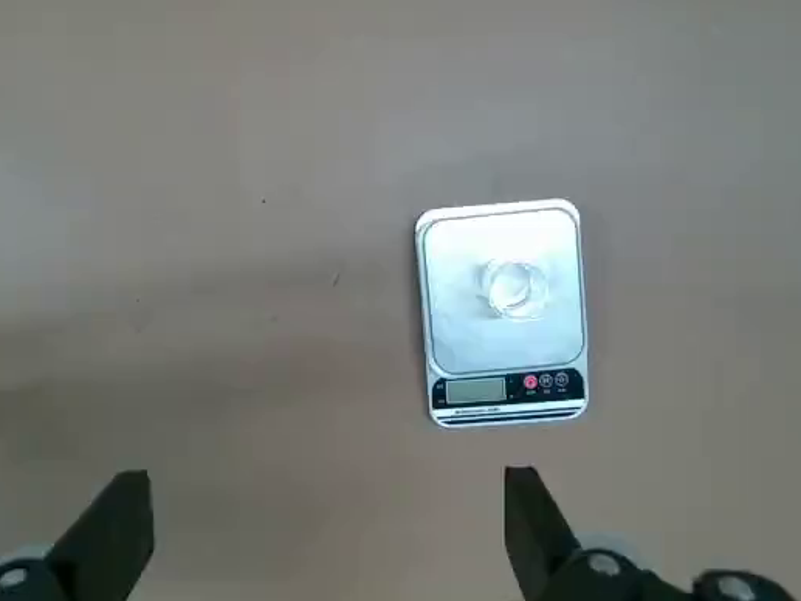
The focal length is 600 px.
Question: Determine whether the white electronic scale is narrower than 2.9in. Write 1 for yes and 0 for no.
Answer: 0

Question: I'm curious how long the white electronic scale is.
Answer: 8.0in

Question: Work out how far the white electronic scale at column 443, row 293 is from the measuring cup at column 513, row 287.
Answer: 2.4in

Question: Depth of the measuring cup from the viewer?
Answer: 20.7in

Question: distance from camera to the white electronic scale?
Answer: 20.9in

